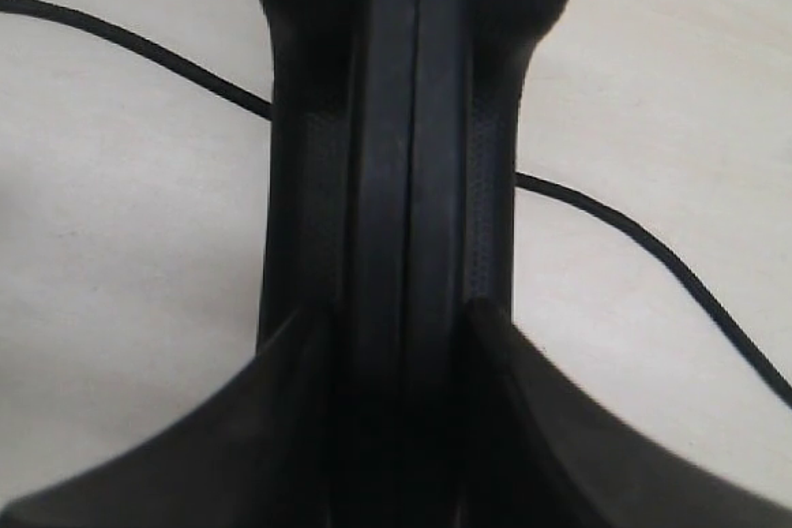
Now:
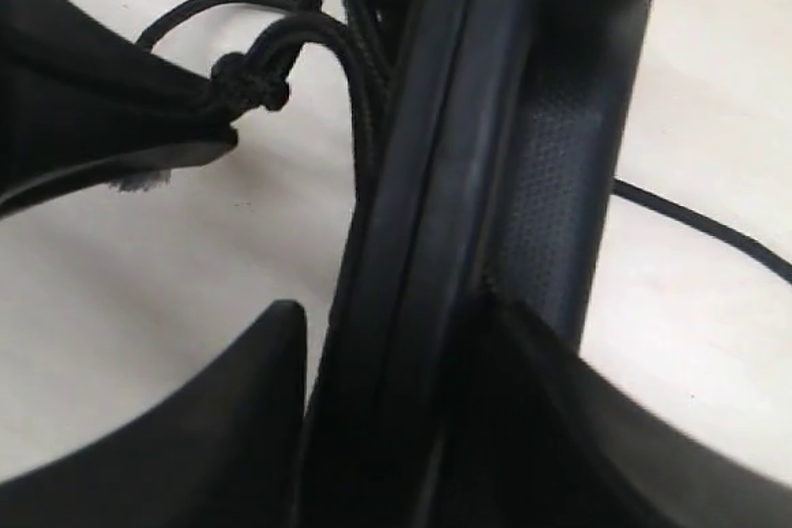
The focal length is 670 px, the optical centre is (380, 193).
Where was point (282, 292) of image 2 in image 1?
[124, 325]
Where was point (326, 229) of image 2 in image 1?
[163, 253]
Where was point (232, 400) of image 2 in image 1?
on the gripper
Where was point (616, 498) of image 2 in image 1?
on the gripper
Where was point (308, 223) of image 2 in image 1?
[142, 249]
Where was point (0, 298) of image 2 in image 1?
out of view
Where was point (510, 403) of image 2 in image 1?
on the gripper
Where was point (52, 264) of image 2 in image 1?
out of view
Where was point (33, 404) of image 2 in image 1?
out of view
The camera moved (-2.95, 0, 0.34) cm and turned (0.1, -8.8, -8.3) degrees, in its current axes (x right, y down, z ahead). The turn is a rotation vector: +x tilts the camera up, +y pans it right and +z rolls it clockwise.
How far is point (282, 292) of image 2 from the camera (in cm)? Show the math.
In image 1: (124, 325)
Lens distortion: small
Corrected for the turn = (124, 325) rotated by (-0.1, 8.8, 8.3) degrees = (220, 291)
Shift in x = 220 − 282 = -62 px
Pixels from centre = 220 − 380 = -160 px
Depth = (focal length × move right − pixels from centre × move ahead) / shift = (670 × (-2.95) − (-160) × 0.34) / (-62) = (-1976.5 − (-54.4)) / (-62) = -1922.1 / (-62) = 31.0 cm
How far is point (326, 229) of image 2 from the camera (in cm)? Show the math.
In image 1: (163, 253)
Lens distortion: small
Corrected for the turn = (163, 253) rotated by (-0.1, 8.8, 8.3) degrees = (266, 228)
Shift in x = 266 − 326 = -60 px
Pixels from centre = 266 − 380 = -114 px
Depth = (focal length × move right − pixels from centre × move ahead) / shift = (670 × (-2.95) − (-114) × 0.34) / (-60) = (-1976.5 − (-38.76)) / (-60) = -1937.74 / (-60) = 32.3 cm
